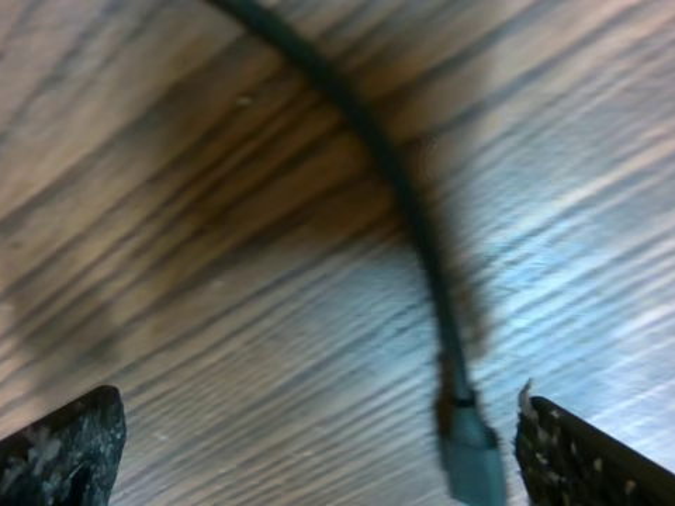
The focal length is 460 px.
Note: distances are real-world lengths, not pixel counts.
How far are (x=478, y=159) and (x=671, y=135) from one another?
0.119 ft

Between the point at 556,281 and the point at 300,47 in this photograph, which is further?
the point at 556,281

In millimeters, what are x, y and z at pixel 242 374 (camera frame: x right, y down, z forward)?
(-23, 29, 108)

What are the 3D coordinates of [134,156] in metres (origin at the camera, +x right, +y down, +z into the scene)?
(-0.038, -0.018, 0.085)

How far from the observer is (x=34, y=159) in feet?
0.277

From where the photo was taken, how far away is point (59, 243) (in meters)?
0.092

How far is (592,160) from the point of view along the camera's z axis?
88 mm

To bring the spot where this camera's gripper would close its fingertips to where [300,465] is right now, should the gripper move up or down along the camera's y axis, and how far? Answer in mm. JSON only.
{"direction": "down", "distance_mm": 23}

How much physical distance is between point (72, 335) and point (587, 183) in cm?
11.4

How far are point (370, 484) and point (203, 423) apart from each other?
4.9 cm

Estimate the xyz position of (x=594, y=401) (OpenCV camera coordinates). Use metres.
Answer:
(0.064, 0.037, 0.115)

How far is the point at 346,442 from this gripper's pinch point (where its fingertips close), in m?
0.028

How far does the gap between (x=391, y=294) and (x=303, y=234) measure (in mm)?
24

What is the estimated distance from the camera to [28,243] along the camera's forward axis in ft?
0.301

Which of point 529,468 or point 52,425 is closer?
point 52,425

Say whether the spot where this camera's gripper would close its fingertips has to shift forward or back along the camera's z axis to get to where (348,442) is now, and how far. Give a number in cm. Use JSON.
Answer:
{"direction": "forward", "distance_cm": 2.3}

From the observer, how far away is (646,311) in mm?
104

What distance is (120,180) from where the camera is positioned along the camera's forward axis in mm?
87

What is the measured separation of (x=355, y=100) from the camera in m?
0.082

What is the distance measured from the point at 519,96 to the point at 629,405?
85mm

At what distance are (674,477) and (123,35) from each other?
0.354 feet

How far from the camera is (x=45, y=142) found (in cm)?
8.3

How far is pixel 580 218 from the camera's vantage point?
0.093 m

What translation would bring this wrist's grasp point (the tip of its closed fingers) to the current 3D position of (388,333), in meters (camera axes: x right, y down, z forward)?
(0.015, -0.015, 0.009)
